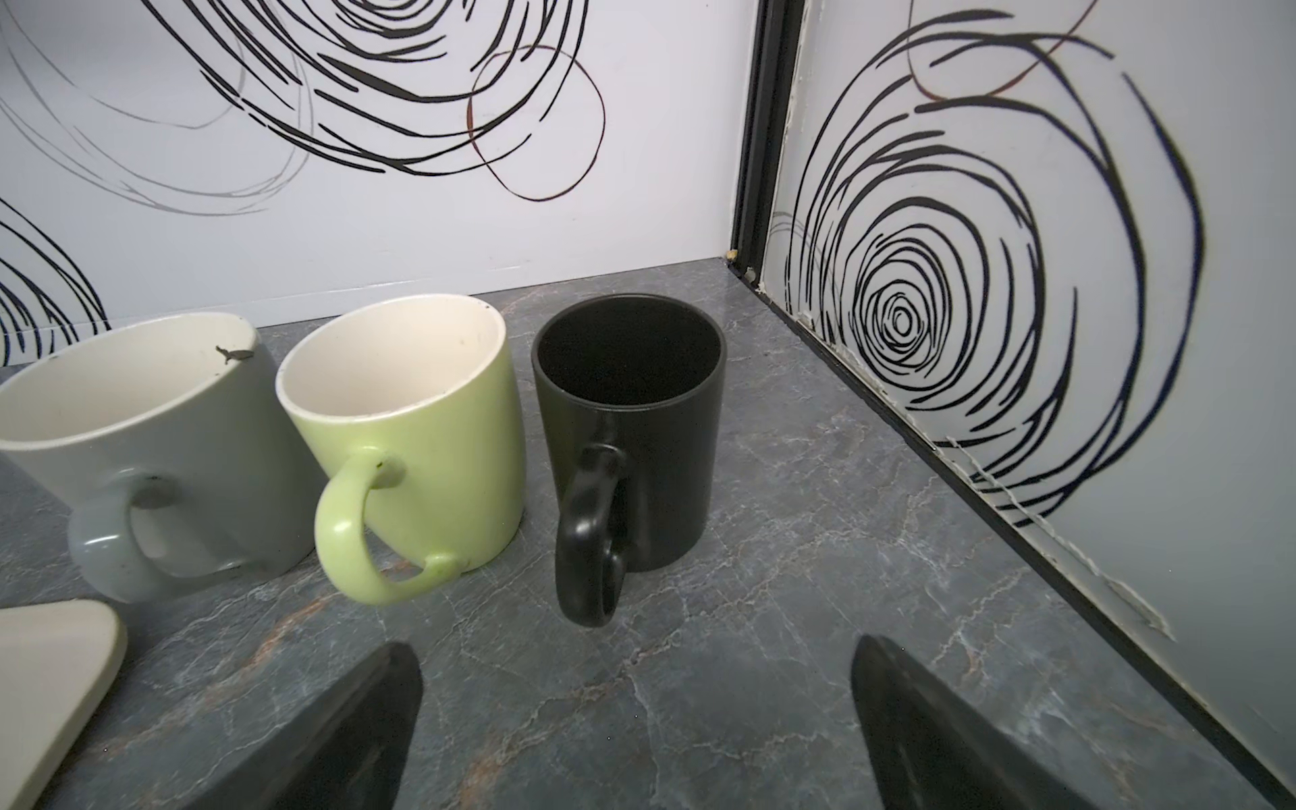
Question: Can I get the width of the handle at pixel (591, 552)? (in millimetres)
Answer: About 18 millimetres.

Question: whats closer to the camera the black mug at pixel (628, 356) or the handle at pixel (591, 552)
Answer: the handle

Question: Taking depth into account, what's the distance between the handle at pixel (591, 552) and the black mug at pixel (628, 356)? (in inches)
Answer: Best guess: 4.1 inches.

